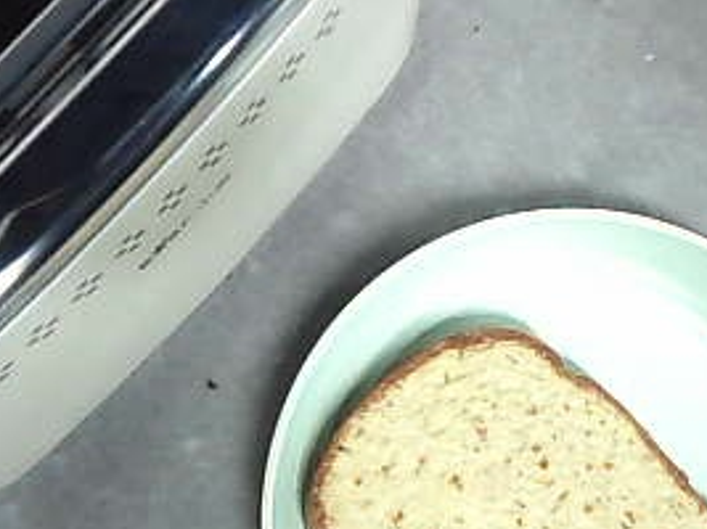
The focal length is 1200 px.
Question: What distance separates the point at (673, 231) from the camera in millimetres? No need to be exact.
Answer: Around 400 millimetres

Question: Could you work out the distance between the point at (157, 19) and the point at (515, 223) in millimetres? No need to be exact.
Answer: Around 191 millimetres

Question: Given 200 millimetres, is the point at (438, 294) nearer the camera than that?
Answer: No

Question: camera to the point at (236, 48) distance pls
(in millimetres) No need to be exact.
Answer: Around 239 millimetres

